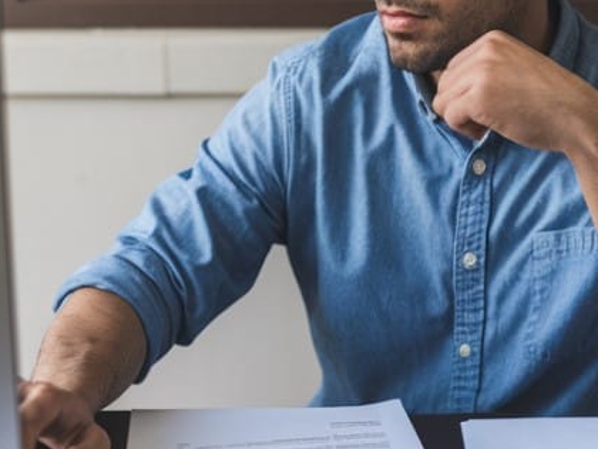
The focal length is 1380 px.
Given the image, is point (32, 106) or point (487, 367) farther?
point (32, 106)

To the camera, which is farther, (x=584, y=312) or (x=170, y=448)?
(x=584, y=312)

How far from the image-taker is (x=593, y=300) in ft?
4.76

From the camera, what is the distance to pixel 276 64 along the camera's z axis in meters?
1.62

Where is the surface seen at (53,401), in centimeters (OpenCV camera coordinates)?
(-20, 14, 115)

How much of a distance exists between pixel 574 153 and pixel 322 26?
1144mm

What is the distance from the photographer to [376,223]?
154cm

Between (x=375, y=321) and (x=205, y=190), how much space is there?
9.4 inches

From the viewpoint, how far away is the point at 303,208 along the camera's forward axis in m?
1.59

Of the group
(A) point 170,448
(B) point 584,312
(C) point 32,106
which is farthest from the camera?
(C) point 32,106

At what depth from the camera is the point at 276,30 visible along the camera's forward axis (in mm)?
2337

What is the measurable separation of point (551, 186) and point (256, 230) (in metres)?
0.34

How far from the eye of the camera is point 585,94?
1242 millimetres

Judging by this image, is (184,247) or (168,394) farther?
(168,394)

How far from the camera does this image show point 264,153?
1575 mm

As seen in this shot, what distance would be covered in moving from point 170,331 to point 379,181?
0.29m

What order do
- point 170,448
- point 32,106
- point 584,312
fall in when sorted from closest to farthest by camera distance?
point 170,448 → point 584,312 → point 32,106

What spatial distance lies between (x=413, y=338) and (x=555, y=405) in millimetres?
172

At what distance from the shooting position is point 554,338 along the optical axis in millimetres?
1456

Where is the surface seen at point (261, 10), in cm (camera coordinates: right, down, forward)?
(-6, -36, 235)

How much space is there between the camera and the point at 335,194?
1.57m

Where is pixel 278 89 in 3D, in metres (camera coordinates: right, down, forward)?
(-0.02, -0.15, 1.59)

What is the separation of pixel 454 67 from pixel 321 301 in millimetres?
396
